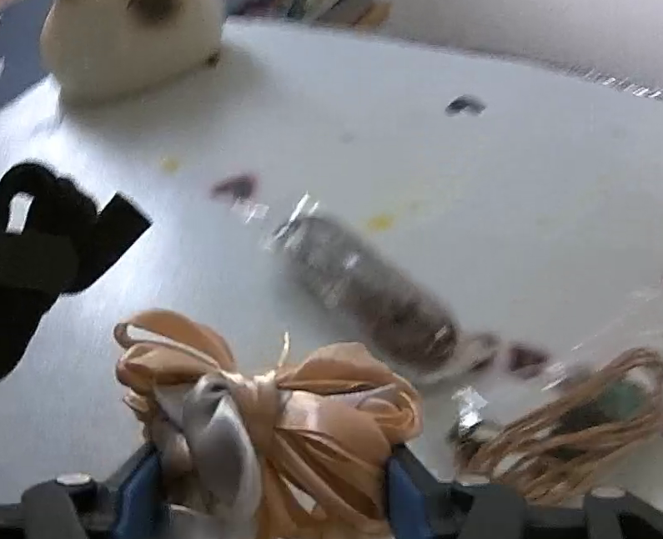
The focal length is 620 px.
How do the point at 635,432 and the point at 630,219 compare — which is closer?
the point at 635,432

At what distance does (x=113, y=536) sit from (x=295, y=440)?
46 millimetres

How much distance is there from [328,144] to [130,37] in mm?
210

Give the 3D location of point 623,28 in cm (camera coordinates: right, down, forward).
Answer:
(62.4, -51.1, 114.2)

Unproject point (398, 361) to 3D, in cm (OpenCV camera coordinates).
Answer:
(3.0, 4.1, 27.4)

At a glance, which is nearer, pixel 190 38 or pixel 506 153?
pixel 506 153

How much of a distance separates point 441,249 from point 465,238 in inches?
0.71

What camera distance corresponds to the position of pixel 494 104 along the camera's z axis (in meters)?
0.48

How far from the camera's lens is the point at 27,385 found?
290mm

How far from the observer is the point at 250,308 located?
32.5 centimetres

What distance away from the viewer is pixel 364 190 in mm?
397

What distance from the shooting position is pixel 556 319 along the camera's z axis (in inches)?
12.15

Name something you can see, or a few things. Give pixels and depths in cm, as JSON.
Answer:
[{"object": "bow", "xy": [266, 430], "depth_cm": 12.2}]

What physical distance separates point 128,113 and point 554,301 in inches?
14.75

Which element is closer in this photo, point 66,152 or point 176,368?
point 176,368

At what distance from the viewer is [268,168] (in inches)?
16.66

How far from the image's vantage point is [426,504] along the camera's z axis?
0.09 meters

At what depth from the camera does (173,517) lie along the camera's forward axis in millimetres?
114
